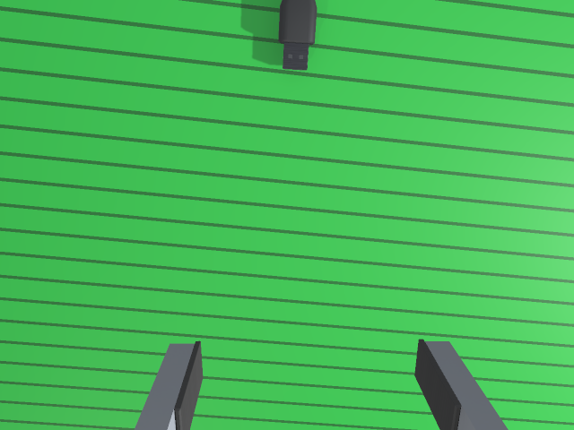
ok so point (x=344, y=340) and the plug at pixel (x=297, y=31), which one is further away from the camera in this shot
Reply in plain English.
Seen from the camera, of point (x=344, y=340) and the plug at pixel (x=297, y=31) the further one is point (x=344, y=340).
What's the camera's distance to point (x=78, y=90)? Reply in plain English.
In camera coordinates, point (x=78, y=90) has a depth of 212 millimeters.
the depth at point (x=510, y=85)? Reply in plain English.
Point (x=510, y=85) lies at roughly 217 millimeters from the camera.
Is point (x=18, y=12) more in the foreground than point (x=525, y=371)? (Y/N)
Y
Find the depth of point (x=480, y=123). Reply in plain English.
Measured from the camera, point (x=480, y=123) is 221 millimeters away.
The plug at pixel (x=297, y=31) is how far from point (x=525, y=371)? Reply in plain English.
Point (x=525, y=371) and the plug at pixel (x=297, y=31) are 241 millimeters apart.
